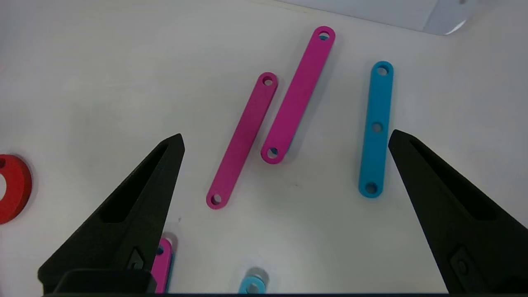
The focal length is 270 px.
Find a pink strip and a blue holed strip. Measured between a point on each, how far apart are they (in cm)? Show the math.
Pink strip: at (303, 83), depth ≈ 23.0 cm
Blue holed strip: at (382, 72), depth ≈ 23.6 cm
Gap in the image plane ≈ 7.2 cm
Depth gap = 23.6 - 23.0 = 0.6 cm
Distance = √(gap in the image plane² + depth gap²) = √(7.2² + 0.6²) = 7.2 cm
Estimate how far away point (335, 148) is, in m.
0.231
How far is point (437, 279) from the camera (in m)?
0.205
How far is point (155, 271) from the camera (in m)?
0.216
